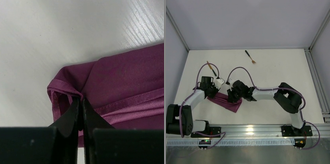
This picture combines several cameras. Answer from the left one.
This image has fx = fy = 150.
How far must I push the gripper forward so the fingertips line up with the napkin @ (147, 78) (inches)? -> Around 0.5 inches forward.
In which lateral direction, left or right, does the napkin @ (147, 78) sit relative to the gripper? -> The napkin @ (147, 78)? right.
